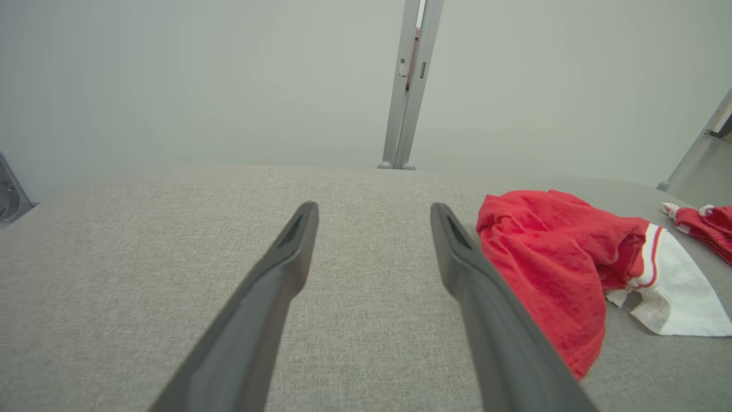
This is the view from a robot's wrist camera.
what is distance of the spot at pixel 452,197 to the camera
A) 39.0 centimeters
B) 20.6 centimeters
A

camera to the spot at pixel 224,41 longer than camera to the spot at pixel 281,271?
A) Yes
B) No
A

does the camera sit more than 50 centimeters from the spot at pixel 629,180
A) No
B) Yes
B

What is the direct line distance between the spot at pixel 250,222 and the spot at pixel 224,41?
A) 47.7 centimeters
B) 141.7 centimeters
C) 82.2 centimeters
A

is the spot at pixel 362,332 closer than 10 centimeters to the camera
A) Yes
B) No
B

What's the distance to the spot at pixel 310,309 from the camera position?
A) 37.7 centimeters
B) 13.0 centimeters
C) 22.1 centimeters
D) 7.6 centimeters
C

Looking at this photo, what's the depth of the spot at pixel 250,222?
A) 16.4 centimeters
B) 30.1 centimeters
B

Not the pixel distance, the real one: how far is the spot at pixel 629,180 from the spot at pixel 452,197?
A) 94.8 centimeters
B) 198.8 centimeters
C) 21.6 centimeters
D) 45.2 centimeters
A

